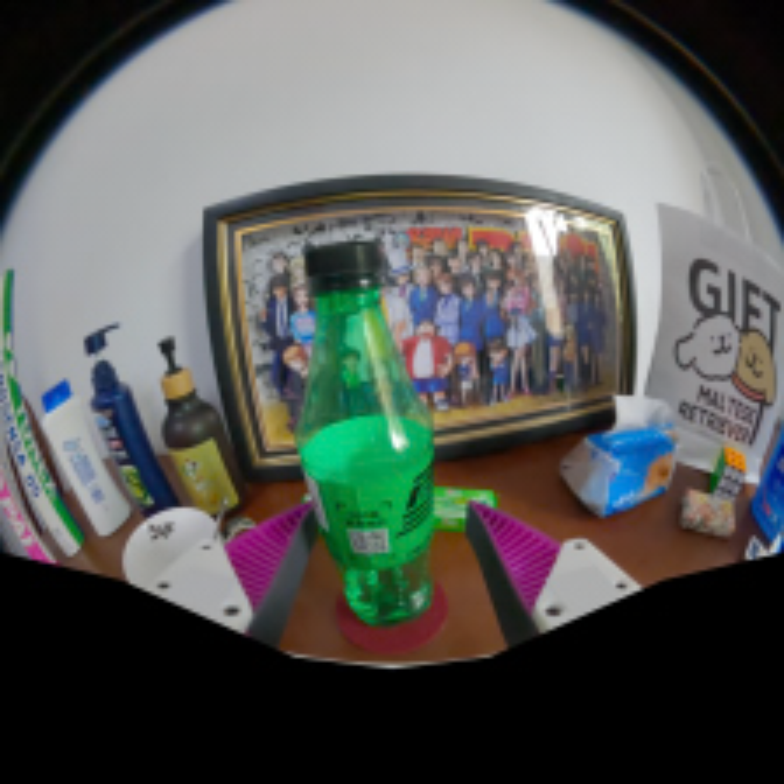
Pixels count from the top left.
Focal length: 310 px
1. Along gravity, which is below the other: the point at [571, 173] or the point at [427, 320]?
The point at [427, 320].
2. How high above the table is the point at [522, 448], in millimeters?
0mm.
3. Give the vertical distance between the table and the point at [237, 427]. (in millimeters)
86mm.
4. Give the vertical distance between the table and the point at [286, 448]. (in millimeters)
43mm.
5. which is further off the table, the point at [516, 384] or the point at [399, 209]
The point at [399, 209].
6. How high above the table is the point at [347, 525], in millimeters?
138mm.
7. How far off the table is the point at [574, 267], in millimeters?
244mm.
